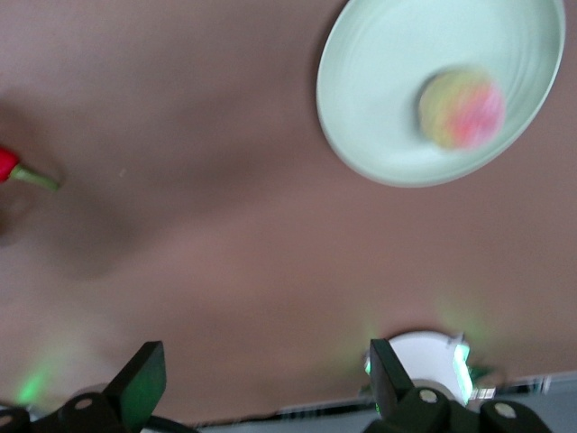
Q1. For the tool to point directly at the chili pepper, does it move up or down in the camera picture? Format: JSON
A1. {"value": "up"}

Q2. What's the left/right, up/down, in/out move that gets the jaws onto the plate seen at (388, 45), in centimetres? Format: JSON Positive means right and down and forward.
A2. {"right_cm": 10.6, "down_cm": -20.4, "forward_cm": 19.3}

Q3. How much further along its pointing direction must the tool tip go to reach the level of the chili pepper, in centimetres? Format: JSON
A3. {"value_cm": 26.1}

